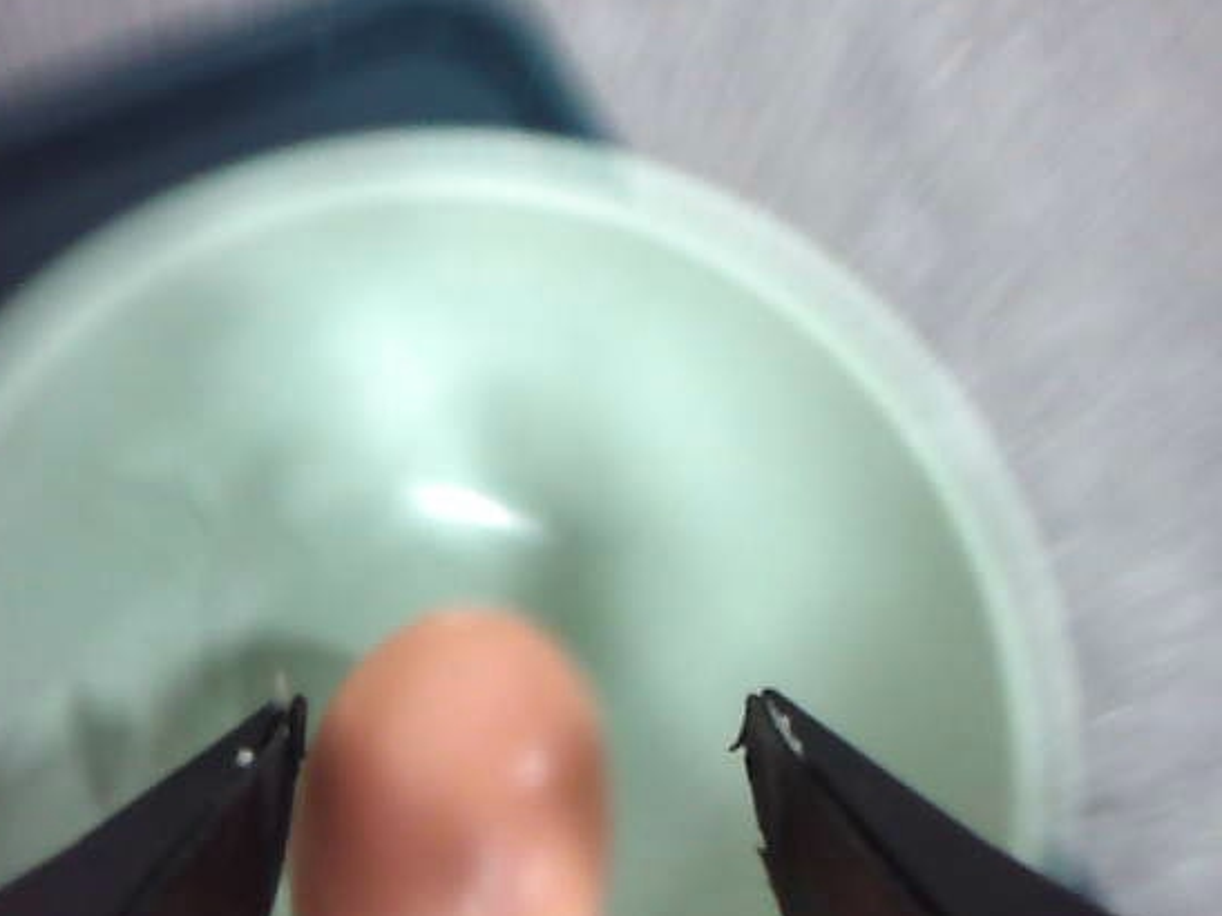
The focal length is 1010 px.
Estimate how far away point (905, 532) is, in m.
0.14
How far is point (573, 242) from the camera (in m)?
0.14
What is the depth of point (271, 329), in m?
0.14
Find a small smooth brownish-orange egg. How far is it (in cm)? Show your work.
Position in the image: (450, 818)
Endpoints: (296, 814), (608, 814)
Size in the image = 608 - 296 = 312 px
Real size ≈ 3.6 cm
Distance = focal length * real size / size in the image = 1010 * 3.6 / 312 = 11.7 cm
